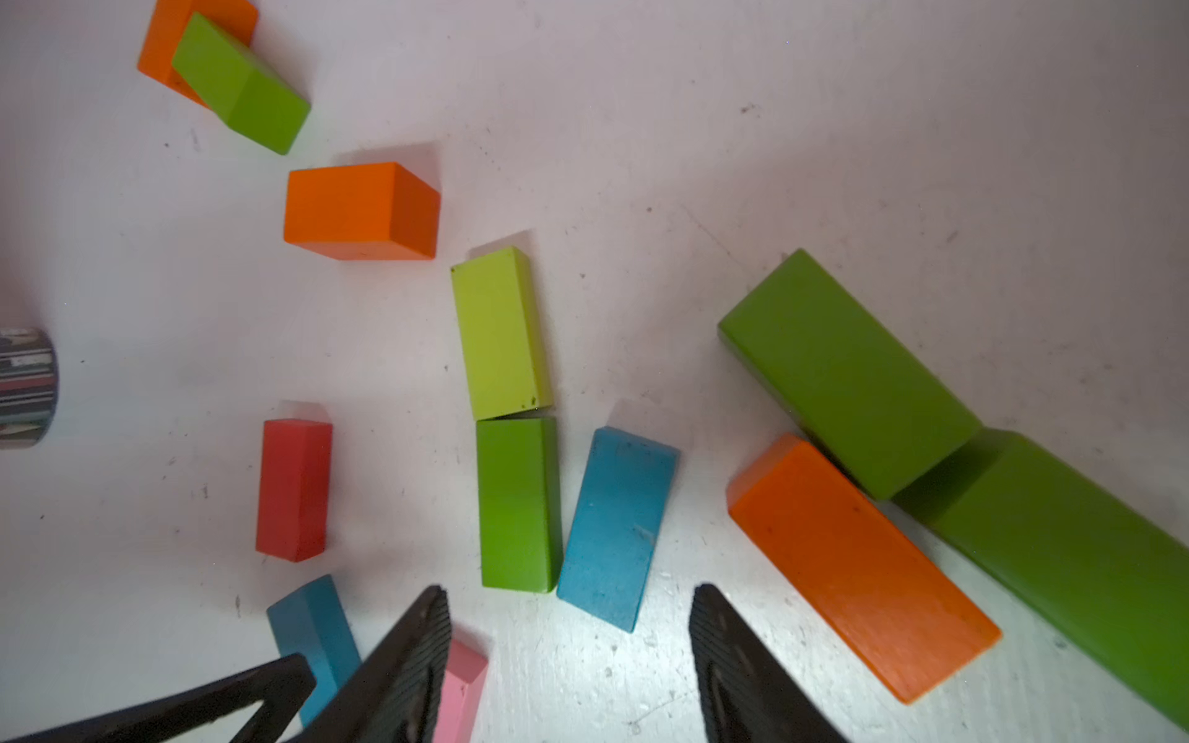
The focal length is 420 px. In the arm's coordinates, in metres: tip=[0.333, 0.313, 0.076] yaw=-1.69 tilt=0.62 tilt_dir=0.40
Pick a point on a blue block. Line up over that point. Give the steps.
Blue block: pixel (617, 526)
Spot straight below the gripper: (628, 537)
Gap right in the picture ~ -0.003 m
Gap up in the picture ~ 0.003 m
Picture right, in the arm's axes = (cos(yaw), sin(yaw)) = (cos(-1.69), sin(-1.69)) = (-0.119, -0.993)
Picture up, in the arm's axes = (-sin(yaw), cos(yaw)) = (0.993, -0.119)
Move = gap right * picture right + gap up * picture up = -0.003 * (-0.119, -0.993) + 0.003 * (0.993, -0.119) = (0.003, 0.003) m
New position = tip + move = (0.333, 0.313) + (0.003, 0.003) = (0.336, 0.316) m
Length of the move = sqrt(0.003**2 + 0.003**2) = 0.004 m
Lined up to begin with (within 0.02 m)? 0.004 < 0.02, so yes
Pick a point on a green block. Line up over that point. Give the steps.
Green block: pixel (519, 506)
Spot straight below the gripper: (628, 537)
Gap right in the picture ~ -0.041 m
Gap up in the picture ~ 0.007 m
Picture right, in the arm's axes = (cos(yaw), sin(yaw)) = (cos(-1.69), sin(-1.69)) = (-0.119, -0.993)
Picture up, in the arm's axes = (-sin(yaw), cos(yaw)) = (0.993, -0.119)
Move = gap right * picture right + gap up * picture up = -0.041 * (-0.119, -0.993) + 0.007 * (0.993, -0.119) = (0.012, 0.040) m
New position = tip + move = (0.333, 0.313) + (0.012, 0.040) = (0.345, 0.353) m
Length of the move = sqrt(0.012**2 + 0.040**2) = 0.042 m
Lined up to begin with (within 0.02 m)? 0.042 >= 0.02, so no
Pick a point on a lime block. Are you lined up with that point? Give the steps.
Lime block: pixel (501, 335)
Spot straight below the gripper: (628, 537)
Gap right in the picture ~ -0.049 m
Gap up in the picture ~ 0.068 m
Picture right, in the arm's axes = (cos(yaw), sin(yaw)) = (cos(-1.69), sin(-1.69)) = (-0.119, -0.993)
Picture up, in the arm's axes = (-sin(yaw), cos(yaw)) = (0.993, -0.119)
Move = gap right * picture right + gap up * picture up = -0.049 * (-0.119, -0.993) + 0.068 * (0.993, -0.119) = (0.073, 0.041) m
New position = tip + move = (0.333, 0.313) + (0.073, 0.041) = (0.406, 0.354) m
Length of the move = sqrt(0.073**2 + 0.041**2) = 0.084 m
Lined up (within 0.02 m)? 0.084 >= 0.02, so no
